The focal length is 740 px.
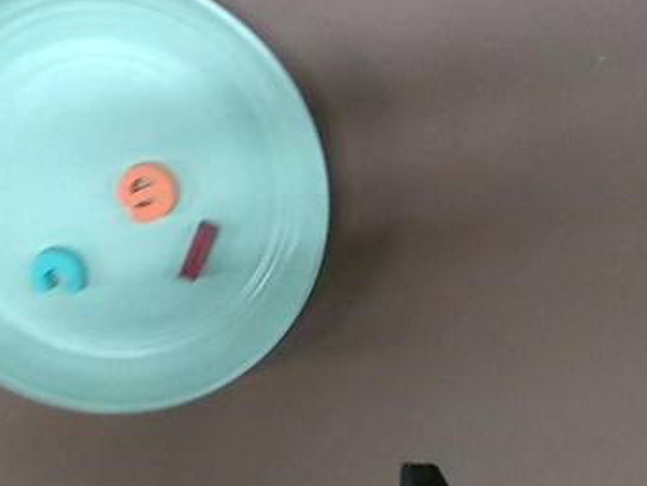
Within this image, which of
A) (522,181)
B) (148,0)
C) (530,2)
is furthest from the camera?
(522,181)

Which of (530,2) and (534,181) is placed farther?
(534,181)

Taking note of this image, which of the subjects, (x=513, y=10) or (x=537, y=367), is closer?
(x=513, y=10)

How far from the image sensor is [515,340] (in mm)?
356

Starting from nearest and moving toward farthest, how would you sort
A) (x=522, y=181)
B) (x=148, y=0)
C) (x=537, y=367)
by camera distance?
(x=148, y=0) < (x=522, y=181) < (x=537, y=367)

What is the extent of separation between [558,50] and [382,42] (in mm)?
72

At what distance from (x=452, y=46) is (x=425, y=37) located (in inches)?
0.46

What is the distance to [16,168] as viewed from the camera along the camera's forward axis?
1.017 ft

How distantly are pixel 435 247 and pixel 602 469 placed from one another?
144mm

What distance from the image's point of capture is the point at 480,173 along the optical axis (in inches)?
12.89

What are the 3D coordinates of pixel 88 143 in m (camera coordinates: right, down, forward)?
(-0.102, -0.043, 0.308)

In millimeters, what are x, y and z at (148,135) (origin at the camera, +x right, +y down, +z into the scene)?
(-75, -46, 308)

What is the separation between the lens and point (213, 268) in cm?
33.0

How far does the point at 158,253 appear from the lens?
0.33 meters

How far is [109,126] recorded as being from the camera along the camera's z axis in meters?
0.31

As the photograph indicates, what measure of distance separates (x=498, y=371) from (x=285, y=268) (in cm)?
11.6

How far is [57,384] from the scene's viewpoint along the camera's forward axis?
13.11 inches

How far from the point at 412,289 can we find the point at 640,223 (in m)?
0.10

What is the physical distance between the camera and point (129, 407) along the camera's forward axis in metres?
0.33

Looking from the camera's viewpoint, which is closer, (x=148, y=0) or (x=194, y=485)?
(x=148, y=0)

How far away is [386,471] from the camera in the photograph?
1.240 ft

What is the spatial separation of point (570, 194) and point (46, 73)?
0.23m

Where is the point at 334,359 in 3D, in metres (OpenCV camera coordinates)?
(0.004, 0.055, 0.356)
